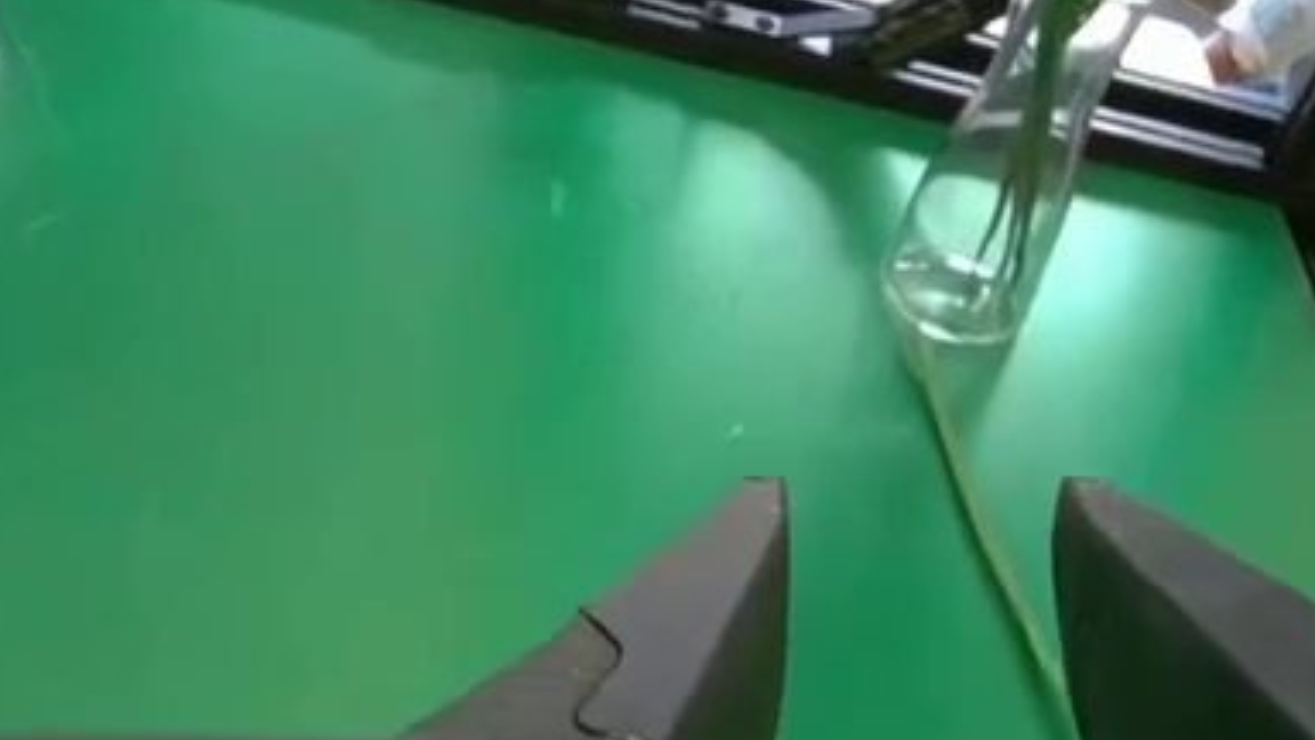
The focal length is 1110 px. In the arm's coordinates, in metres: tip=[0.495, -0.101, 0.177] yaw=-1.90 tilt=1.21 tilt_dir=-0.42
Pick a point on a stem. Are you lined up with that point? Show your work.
Stem: at (987, 549)
Where the gripper would land if lowered straight down: below the picture
Offset right in the picture ≈ 0.088 m
Offset up in the picture ≈ 0.144 m
Picture right, in the arm's axes = (cos(yaw), sin(yaw)) = (cos(-1.90), sin(-1.90)) = (-0.323, -0.946)
Picture up, in the arm's axes = (-sin(yaw), cos(yaw)) = (0.946, -0.323)
Move = offset right · picture right + offset up · picture up = 0.088 · (-0.323, -0.946) + 0.144 · (0.946, -0.323) = (0.108, -0.130) m
Goal = tip + move = (0.495, -0.101) + (0.108, -0.130) = (0.603, -0.231) m
Distance to move = √(0.108² + (-0.130)²) = 0.169 m
Lined up (within 0.02 m)? 0.169 ≥ 0.02, so no
